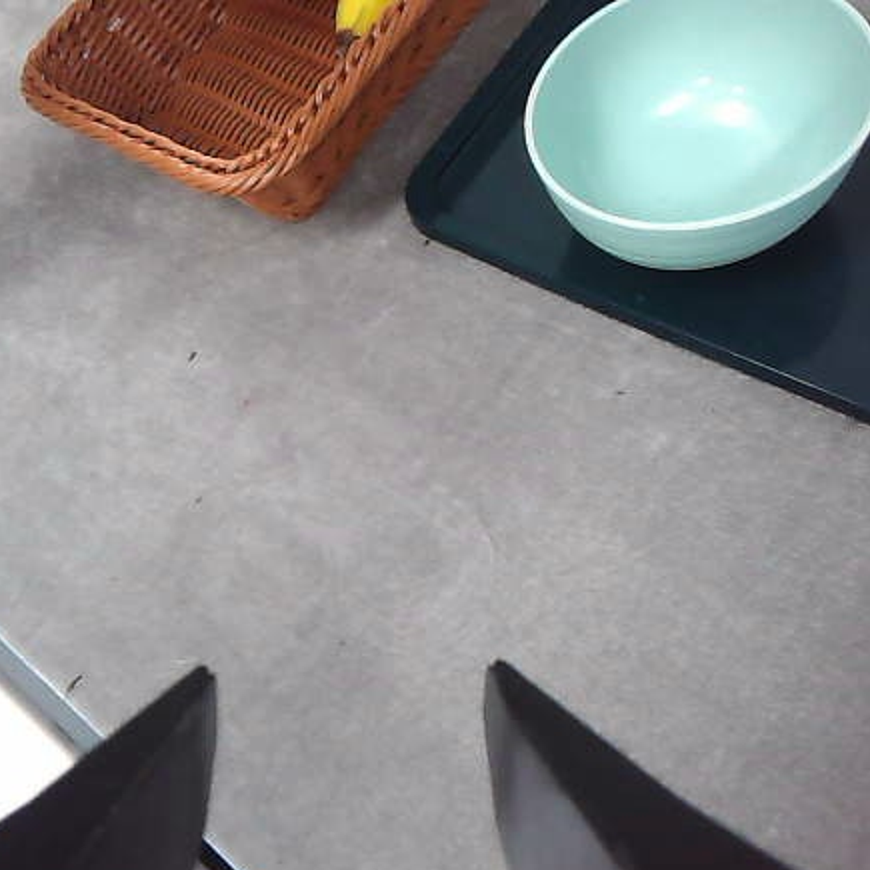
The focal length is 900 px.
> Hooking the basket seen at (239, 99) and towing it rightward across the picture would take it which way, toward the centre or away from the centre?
toward the centre
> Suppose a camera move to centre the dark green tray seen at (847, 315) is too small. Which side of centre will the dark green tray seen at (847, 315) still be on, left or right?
right
